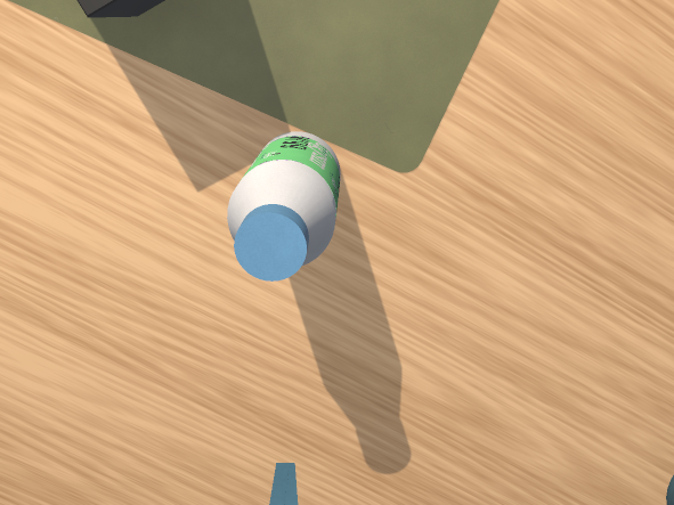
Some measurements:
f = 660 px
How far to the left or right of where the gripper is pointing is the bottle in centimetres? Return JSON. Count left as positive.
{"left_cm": -1.3}

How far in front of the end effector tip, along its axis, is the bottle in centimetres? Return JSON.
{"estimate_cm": 18.0}

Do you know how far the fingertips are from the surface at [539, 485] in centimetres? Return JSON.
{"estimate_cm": 42.5}

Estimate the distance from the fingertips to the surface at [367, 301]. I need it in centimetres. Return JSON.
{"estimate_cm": 32.1}

